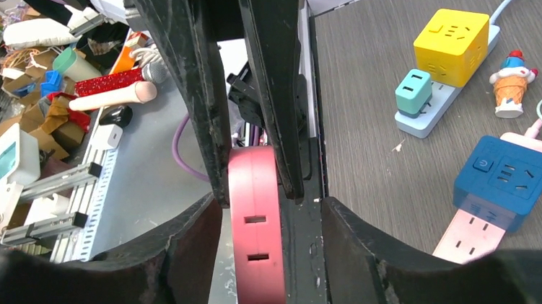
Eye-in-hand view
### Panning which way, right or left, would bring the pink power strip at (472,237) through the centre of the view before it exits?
Right

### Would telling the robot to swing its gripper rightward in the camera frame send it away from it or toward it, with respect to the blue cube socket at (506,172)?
Toward it

